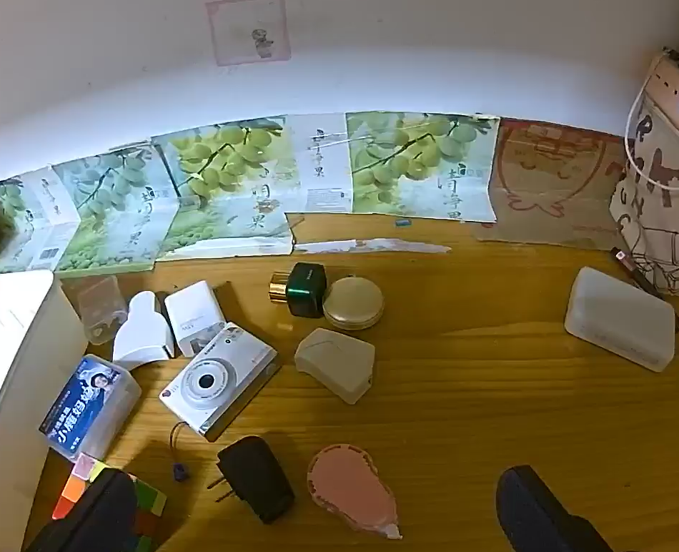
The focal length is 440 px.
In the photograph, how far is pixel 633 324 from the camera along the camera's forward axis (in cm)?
32.1

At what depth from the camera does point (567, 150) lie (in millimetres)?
430

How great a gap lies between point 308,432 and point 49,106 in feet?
1.476

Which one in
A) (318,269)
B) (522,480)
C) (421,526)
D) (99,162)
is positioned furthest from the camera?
(99,162)

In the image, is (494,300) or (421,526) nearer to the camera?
(421,526)

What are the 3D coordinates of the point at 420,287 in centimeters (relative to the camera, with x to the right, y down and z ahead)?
(7.3, 1.0, 39.6)

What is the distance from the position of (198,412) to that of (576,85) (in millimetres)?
461

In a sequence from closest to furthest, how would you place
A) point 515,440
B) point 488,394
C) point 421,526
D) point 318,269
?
point 421,526 < point 515,440 < point 488,394 < point 318,269

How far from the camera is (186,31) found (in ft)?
1.171

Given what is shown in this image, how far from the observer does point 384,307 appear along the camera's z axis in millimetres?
384

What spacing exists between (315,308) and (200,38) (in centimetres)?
28.1

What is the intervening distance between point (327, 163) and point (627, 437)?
0.394 metres

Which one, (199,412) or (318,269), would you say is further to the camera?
(318,269)

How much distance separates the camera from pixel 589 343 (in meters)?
0.343

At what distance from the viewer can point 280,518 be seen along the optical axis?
0.266m

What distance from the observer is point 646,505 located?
24.2cm

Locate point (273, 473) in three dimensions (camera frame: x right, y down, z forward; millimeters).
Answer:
(-43, 129, 268)

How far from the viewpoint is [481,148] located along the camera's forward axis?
0.439 meters

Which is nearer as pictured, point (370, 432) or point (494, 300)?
point (370, 432)

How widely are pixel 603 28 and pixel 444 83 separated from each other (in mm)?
177

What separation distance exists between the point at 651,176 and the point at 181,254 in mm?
490

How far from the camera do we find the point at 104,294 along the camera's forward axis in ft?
1.290

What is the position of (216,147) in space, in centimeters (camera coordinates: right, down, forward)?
(-13.2, -14.4, 45.8)
